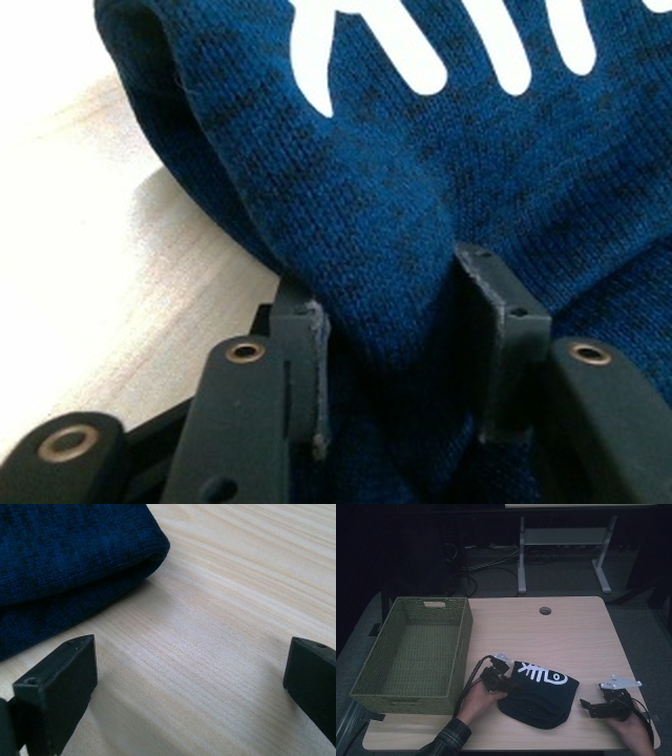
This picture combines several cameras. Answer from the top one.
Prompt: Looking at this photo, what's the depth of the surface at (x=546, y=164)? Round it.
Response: 5 inches

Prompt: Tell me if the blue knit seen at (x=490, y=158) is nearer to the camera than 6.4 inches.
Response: Yep

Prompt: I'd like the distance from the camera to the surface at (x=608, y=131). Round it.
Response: 5 inches

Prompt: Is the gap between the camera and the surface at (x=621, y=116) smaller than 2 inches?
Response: Nope

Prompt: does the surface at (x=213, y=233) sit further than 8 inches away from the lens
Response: Nope

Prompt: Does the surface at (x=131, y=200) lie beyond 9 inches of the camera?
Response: Nope

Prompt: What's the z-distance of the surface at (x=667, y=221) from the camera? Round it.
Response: 4 inches

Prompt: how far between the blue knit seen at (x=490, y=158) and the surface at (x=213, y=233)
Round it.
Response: 3 inches

